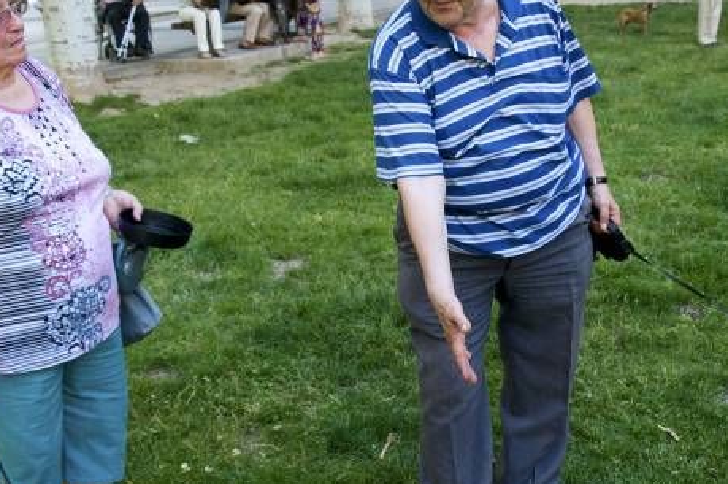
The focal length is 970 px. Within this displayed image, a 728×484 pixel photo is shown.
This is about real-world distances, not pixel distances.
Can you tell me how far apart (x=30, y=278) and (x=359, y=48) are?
1157cm

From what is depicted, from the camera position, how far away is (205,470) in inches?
137

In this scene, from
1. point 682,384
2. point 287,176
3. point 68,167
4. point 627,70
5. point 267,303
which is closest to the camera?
point 68,167

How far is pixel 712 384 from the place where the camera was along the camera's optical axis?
3779 mm

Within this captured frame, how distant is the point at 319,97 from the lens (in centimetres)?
995

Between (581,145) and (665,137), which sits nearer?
(581,145)

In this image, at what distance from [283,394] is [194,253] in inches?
71.2

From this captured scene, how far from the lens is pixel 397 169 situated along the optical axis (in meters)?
2.41

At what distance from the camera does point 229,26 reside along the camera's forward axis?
58.3 feet

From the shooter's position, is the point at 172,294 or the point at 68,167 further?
the point at 172,294

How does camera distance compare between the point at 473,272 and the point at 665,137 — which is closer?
the point at 473,272

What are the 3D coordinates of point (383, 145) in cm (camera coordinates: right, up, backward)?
(5, 24, -245)

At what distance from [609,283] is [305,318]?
1490 mm

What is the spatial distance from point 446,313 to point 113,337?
38.4 inches

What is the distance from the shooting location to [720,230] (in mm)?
5414

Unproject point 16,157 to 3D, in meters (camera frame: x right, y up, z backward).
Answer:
(-0.81, 0.20, -2.33)

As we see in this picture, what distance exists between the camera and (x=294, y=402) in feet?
12.9

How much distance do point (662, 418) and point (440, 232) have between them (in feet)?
5.37

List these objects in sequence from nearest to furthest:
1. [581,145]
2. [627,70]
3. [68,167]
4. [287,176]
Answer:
1. [68,167]
2. [581,145]
3. [287,176]
4. [627,70]

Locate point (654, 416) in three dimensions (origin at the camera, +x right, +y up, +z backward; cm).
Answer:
(108, -65, -361)

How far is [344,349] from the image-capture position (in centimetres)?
429

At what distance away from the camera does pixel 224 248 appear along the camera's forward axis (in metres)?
5.62

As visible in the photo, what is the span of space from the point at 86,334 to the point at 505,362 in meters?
1.22
